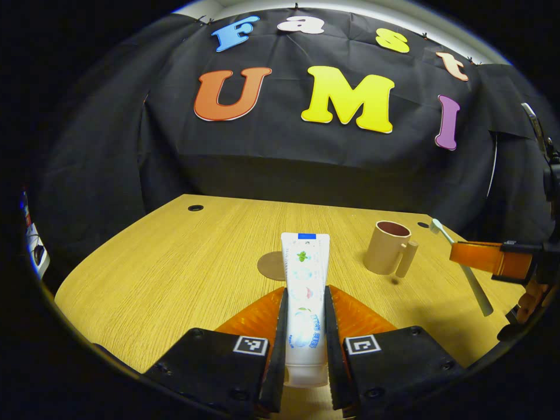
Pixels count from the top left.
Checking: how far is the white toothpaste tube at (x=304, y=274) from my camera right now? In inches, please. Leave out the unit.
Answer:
5.2
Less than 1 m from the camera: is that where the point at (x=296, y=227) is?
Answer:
Yep
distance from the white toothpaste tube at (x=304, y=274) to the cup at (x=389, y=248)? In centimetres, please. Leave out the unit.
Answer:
22.2
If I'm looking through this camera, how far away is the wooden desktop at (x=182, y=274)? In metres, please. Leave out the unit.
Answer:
0.269
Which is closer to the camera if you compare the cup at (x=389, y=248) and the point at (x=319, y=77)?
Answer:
cup at (x=389, y=248)
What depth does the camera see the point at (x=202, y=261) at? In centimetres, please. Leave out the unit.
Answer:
31.3
